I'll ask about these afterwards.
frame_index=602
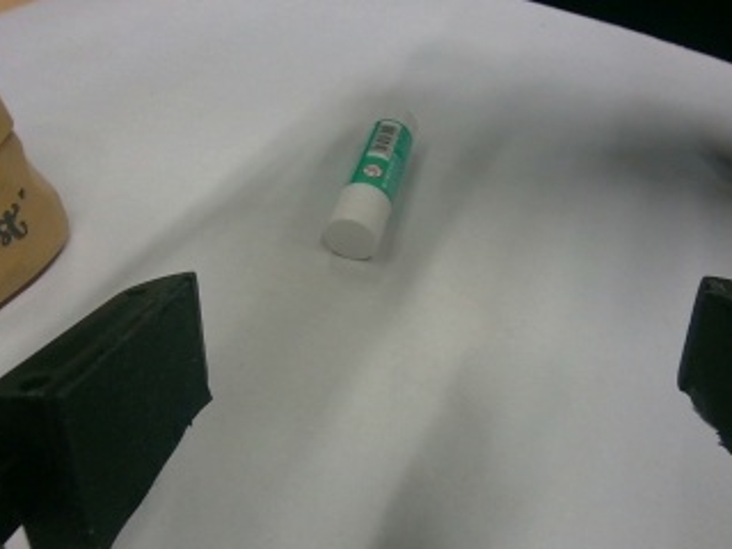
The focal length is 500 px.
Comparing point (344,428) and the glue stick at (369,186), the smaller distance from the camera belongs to point (344,428).
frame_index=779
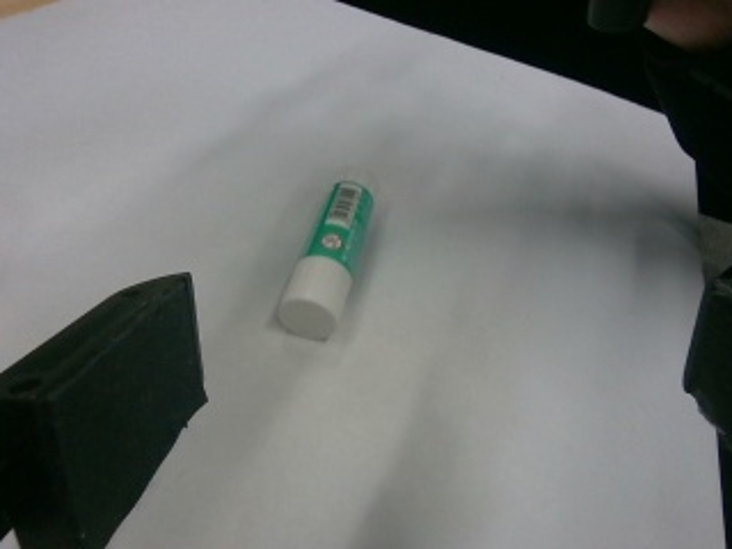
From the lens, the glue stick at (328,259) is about 8 inches away.
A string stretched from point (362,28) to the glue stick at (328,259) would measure 13 inches.
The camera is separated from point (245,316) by 9 inches.
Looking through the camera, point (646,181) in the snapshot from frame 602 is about 11 inches away.
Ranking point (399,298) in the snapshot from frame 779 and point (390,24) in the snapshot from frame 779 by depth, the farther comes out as point (390,24) in the snapshot from frame 779.
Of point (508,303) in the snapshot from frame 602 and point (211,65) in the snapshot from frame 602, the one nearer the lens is point (508,303) in the snapshot from frame 602.
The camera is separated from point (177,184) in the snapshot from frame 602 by 10 inches.
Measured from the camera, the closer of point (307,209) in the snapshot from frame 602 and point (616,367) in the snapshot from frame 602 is point (616,367) in the snapshot from frame 602.
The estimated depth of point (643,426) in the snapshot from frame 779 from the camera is 8 inches.
